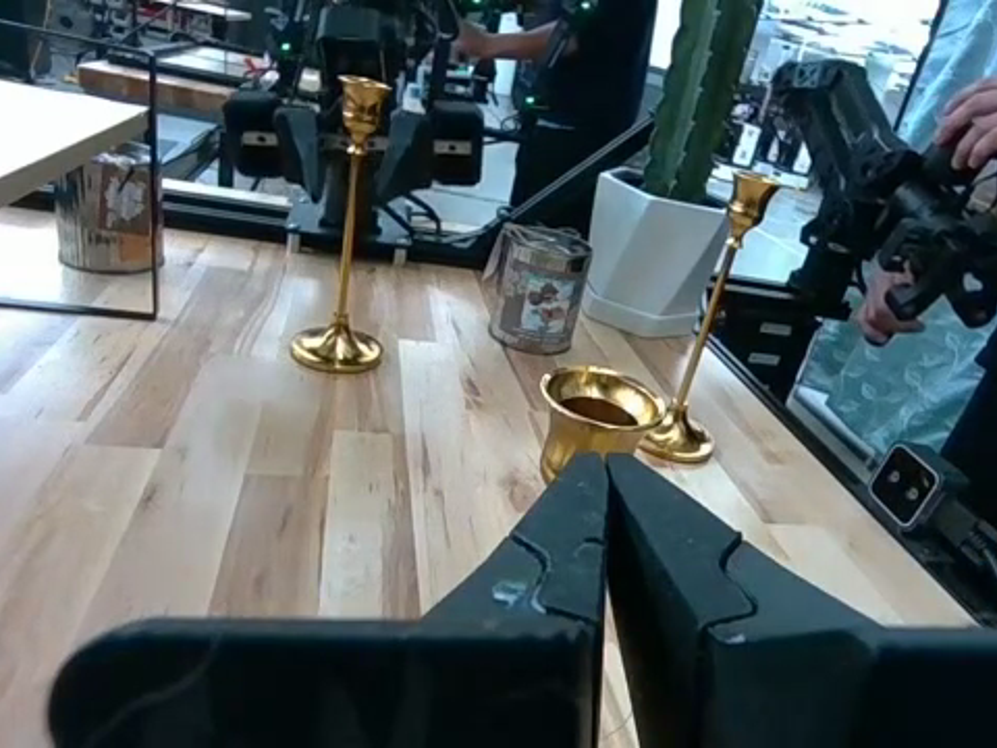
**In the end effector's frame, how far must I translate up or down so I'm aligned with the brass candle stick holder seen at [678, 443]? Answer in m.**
Move 0.16 m down.

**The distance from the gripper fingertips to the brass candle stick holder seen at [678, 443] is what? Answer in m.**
I'd put it at 0.39 m.

